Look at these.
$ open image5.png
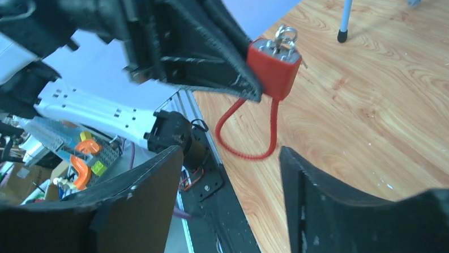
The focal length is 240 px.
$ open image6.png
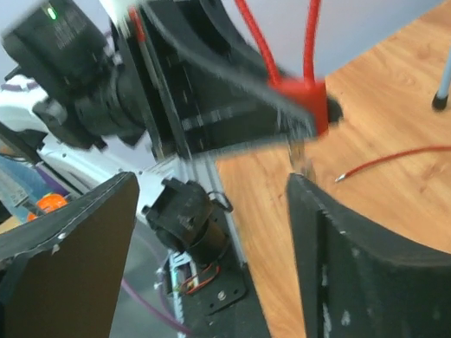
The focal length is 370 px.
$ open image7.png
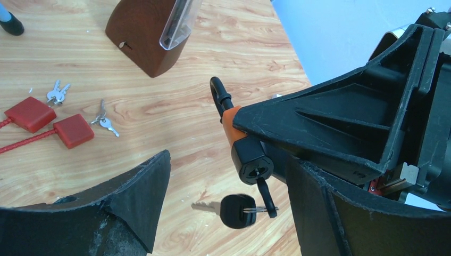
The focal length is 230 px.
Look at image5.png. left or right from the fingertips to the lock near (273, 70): Right
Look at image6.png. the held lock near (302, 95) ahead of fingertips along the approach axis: 0.056 m
